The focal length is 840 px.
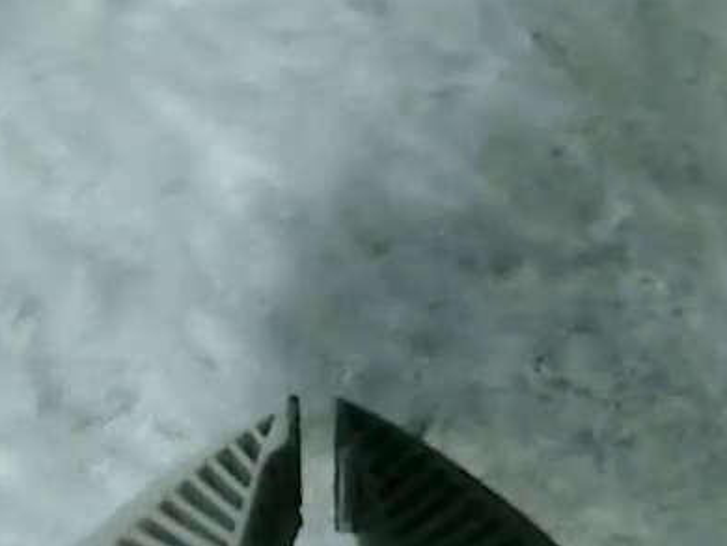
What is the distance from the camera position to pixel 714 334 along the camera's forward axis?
0.129 m

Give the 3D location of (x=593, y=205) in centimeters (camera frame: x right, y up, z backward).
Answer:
(3.5, 1.0, -12.6)

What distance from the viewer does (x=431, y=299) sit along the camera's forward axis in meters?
0.128

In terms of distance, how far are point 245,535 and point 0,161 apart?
0.066 m

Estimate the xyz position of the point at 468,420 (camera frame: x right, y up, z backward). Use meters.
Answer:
(0.016, -0.023, -0.130)

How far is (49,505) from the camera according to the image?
131 mm

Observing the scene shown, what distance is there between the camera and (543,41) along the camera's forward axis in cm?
12.3

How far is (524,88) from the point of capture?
12.4 centimetres

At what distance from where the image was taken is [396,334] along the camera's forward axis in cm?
12.8

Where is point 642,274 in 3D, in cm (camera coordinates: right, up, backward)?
(4.3, 0.0, -12.8)

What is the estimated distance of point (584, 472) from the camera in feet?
0.433

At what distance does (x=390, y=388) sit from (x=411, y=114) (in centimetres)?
4.2

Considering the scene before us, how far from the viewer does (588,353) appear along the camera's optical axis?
129 mm

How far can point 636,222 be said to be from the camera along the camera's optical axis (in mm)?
127
